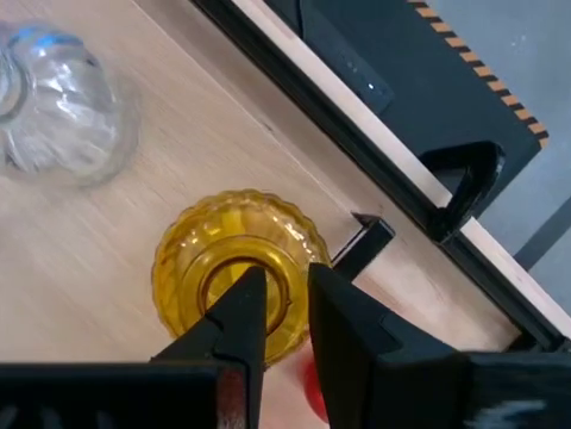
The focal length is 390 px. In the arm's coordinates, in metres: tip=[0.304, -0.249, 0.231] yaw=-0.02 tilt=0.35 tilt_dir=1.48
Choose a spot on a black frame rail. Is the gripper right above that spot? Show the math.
Black frame rail: pixel (540, 339)
Spot straight below the gripper: (266, 248)
Gap right in the image ≈ 0.264 m
Gap up in the image ≈ -0.098 m
Image right, in the arm's axes = (cos(yaw), sin(yaw)) = (cos(-0.02), sin(-0.02)) = (1.000, -0.020)
Image up, in the arm's axes = (-sin(yaw), cos(yaw)) = (0.020, 1.000)
Move = gap right * image right + gap up * image up = 0.264 * (1.000, -0.020) + (-0.098) * (0.020, 1.000) = (0.262, -0.103) m
Goal = tip + move = (0.304, -0.249) + (0.262, -0.103) = (0.566, -0.352) m
Distance to move = sqrt(0.262^2 + (-0.103)^2) = 0.282 m
Lined up (within 0.02 m)? 0.282 >= 0.02, so no
